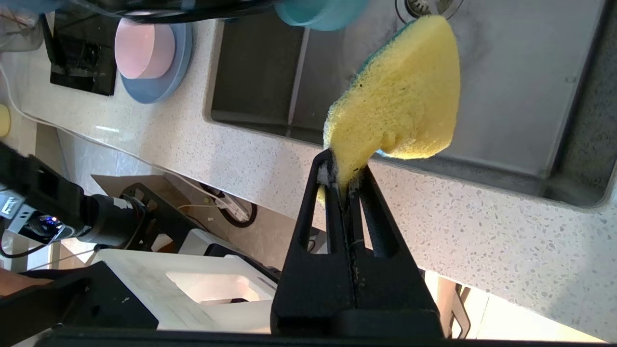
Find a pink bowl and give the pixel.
<144, 48>
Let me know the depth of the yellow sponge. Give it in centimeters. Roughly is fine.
13 cm.
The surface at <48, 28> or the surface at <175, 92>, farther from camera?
The surface at <48, 28>.
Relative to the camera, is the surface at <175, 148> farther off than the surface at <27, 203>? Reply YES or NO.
YES.
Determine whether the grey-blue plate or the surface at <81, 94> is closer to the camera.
The grey-blue plate.
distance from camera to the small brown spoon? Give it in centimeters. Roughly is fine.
I don't see a small brown spoon.
